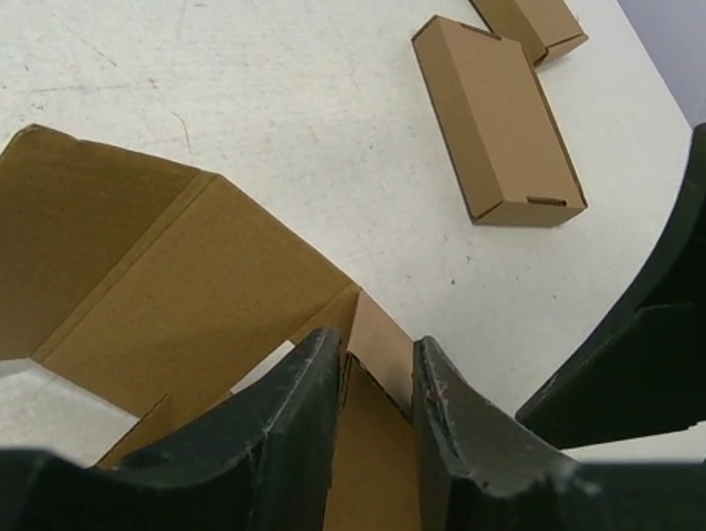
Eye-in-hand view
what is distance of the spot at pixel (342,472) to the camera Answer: Depth: 161 millimetres.
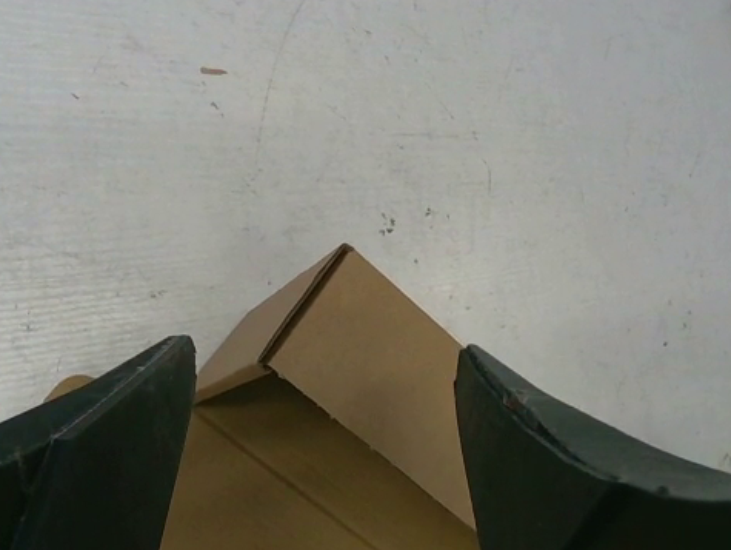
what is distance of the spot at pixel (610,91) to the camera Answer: Depth: 397 millimetres.
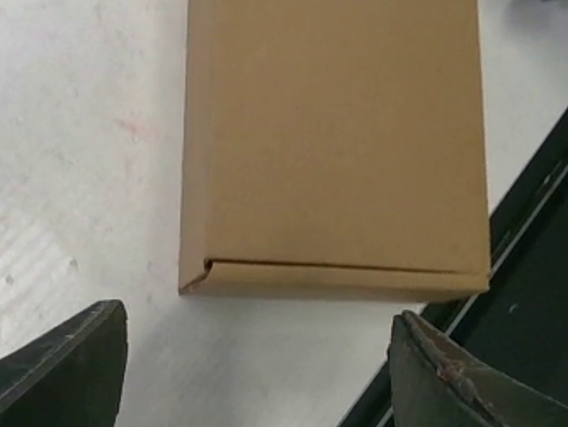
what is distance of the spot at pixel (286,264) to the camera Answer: Depth: 192 millimetres.
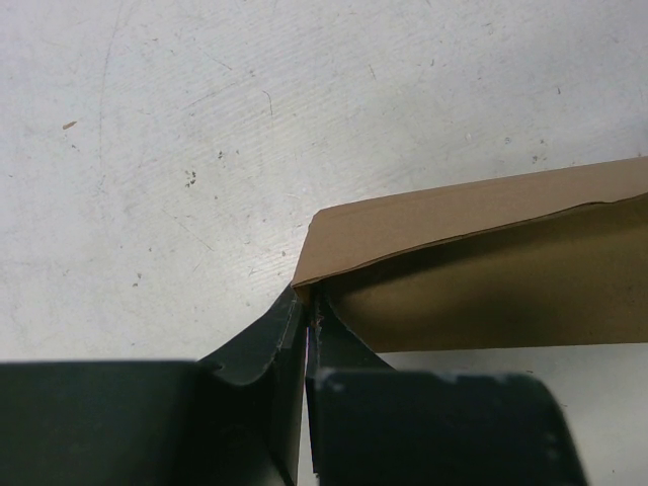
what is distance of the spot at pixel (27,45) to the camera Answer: Depth: 305 millimetres.
